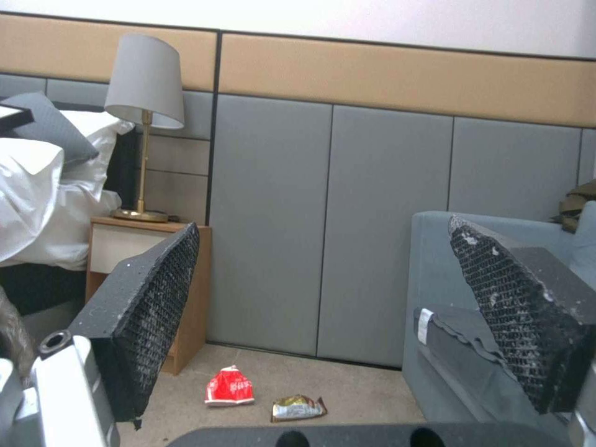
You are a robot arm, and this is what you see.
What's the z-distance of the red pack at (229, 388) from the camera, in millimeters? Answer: 1025 mm
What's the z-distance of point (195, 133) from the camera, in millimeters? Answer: 1419 mm
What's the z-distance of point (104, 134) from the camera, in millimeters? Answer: 1318 mm
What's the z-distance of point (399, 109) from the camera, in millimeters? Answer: 1366 mm
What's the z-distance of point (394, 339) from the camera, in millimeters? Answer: 1366 mm
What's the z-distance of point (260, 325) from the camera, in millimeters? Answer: 1400 mm
